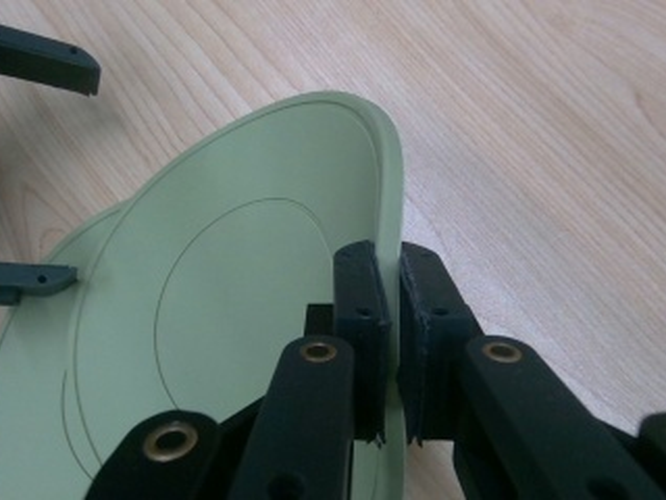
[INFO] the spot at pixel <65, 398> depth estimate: 6.9 inches
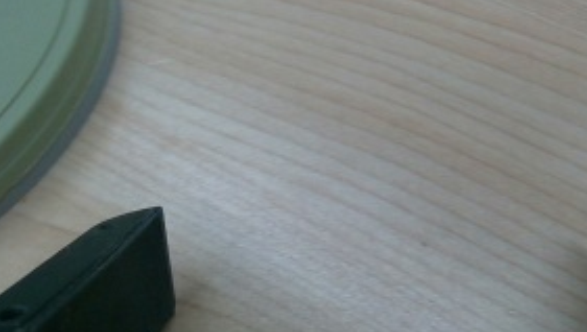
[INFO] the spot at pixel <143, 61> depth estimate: 5.4 inches
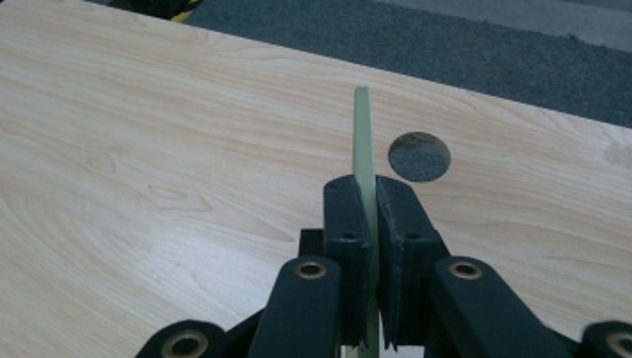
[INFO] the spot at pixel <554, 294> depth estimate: 9.5 inches
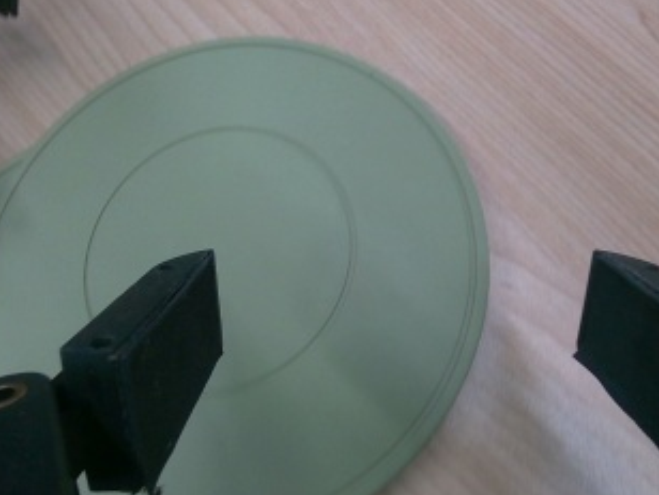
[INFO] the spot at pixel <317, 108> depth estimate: 6.3 inches
